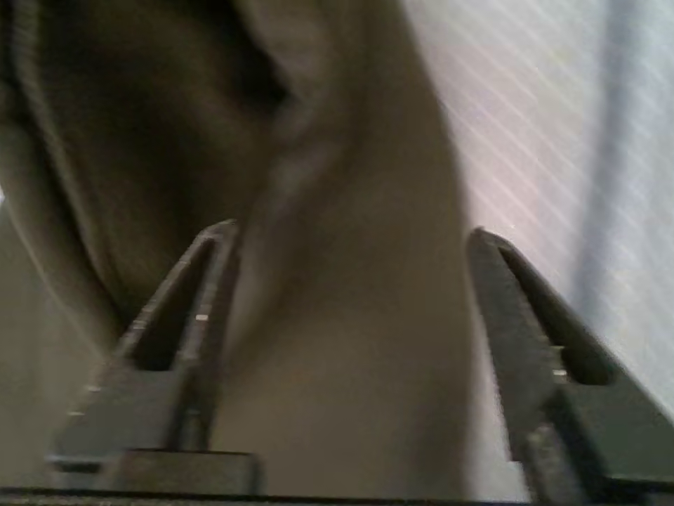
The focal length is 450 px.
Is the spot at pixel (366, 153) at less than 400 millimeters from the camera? yes
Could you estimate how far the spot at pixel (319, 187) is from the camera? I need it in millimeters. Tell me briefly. Estimated at 161 millimeters.
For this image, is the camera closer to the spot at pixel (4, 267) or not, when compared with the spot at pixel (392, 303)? no
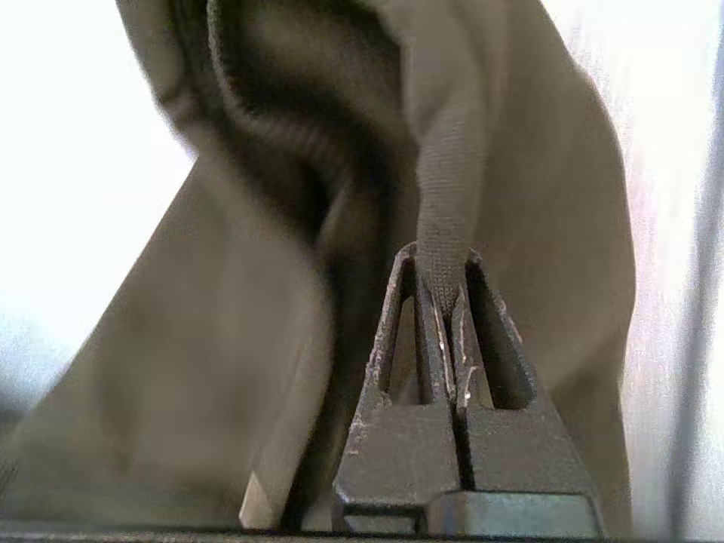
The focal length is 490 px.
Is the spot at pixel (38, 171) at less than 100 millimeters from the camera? no
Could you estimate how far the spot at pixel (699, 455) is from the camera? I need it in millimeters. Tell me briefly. Estimated at 188 millimeters.
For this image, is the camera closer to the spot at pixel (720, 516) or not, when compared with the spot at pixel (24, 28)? yes
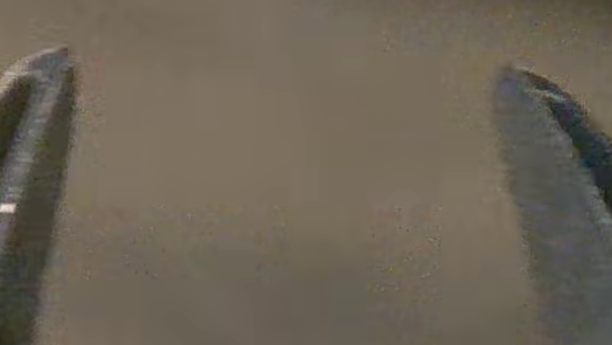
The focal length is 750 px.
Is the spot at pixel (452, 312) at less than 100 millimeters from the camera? no
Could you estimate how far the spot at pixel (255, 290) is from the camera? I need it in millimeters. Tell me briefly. Estimated at 260 millimeters.
